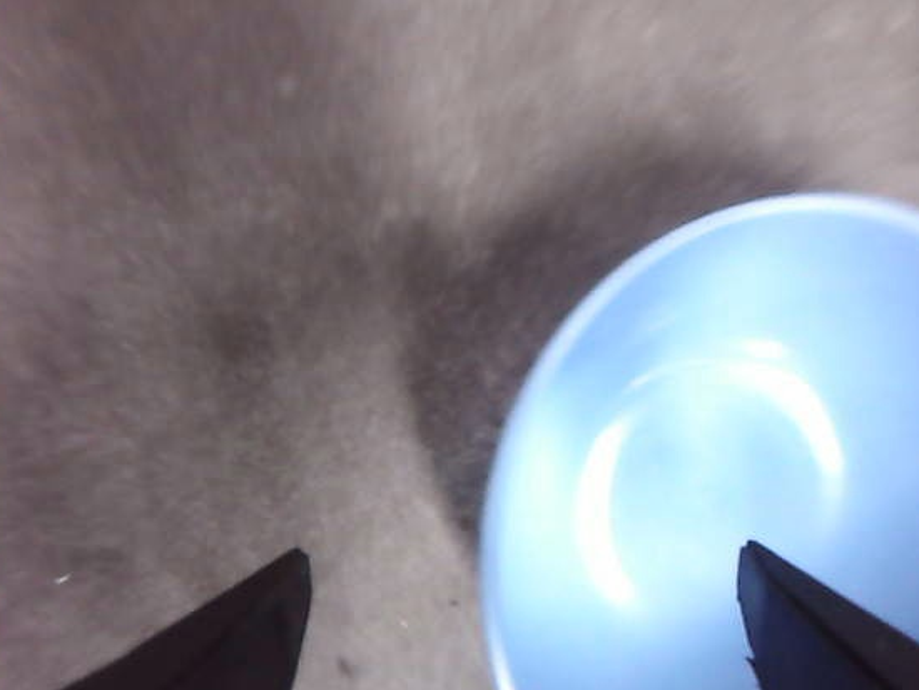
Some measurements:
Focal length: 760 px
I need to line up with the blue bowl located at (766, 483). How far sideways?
right by 5.9 cm
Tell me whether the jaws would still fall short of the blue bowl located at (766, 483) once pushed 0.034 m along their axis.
yes
